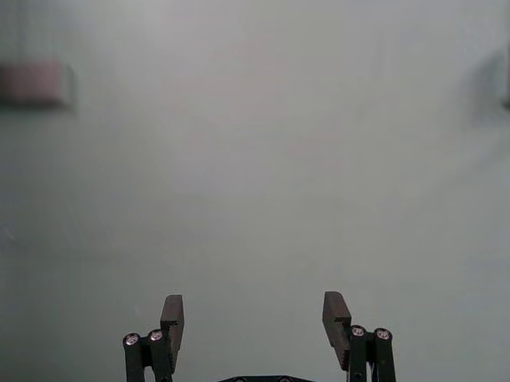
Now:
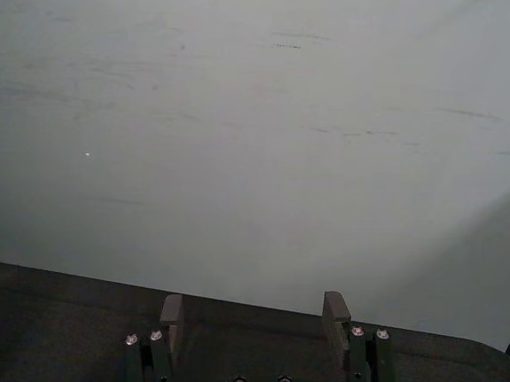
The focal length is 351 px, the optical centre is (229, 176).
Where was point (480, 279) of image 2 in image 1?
out of view
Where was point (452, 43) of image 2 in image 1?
[464, 207]
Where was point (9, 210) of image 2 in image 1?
[60, 367]
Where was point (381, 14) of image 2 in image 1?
[394, 186]
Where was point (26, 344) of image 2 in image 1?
out of view
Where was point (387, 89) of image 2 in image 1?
[411, 248]
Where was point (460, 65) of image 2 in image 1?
[477, 225]
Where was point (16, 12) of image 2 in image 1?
[89, 195]
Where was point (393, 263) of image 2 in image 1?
out of view
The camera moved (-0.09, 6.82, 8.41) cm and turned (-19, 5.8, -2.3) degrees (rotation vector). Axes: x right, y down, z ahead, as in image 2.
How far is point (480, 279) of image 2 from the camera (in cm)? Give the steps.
In image 1: out of view, so can't triangulate
Depth by eye ≈ 65.8 cm
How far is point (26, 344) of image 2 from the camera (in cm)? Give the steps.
In image 1: out of view, so can't triangulate
Depth by eye ≈ 29.7 cm
